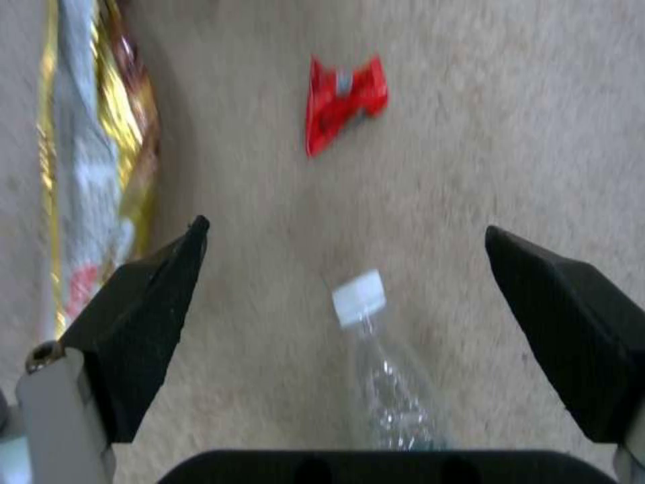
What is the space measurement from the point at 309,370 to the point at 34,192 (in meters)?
0.194

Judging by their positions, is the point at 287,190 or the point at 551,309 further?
the point at 287,190

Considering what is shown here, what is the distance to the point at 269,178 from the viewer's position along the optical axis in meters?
0.227

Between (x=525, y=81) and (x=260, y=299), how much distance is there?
26.9 centimetres

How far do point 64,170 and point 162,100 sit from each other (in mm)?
66

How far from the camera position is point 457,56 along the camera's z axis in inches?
10.73

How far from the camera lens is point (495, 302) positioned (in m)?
0.258

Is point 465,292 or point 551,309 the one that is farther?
point 465,292

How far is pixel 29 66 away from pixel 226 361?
0.188 meters

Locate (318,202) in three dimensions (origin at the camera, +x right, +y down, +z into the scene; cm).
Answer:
(-0.2, -2.0, 23.3)

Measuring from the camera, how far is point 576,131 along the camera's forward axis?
11.60 inches

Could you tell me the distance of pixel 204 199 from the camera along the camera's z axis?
8.55 inches

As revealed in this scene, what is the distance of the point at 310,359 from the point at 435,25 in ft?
0.744

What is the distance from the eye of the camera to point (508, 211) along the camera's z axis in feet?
0.881

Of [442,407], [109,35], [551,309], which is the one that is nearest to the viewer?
[551,309]

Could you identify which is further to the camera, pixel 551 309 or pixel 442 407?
pixel 442 407

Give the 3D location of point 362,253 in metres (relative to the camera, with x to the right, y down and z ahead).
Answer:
(0.029, 0.008, 0.237)

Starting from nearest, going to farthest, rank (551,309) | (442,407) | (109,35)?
(551,309) → (109,35) → (442,407)

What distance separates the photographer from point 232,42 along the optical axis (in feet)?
0.753

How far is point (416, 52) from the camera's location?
0.264m

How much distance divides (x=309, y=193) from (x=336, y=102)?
5.2cm

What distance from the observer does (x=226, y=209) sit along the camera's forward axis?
0.720ft

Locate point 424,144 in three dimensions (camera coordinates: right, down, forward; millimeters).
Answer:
(81, -56, 257)
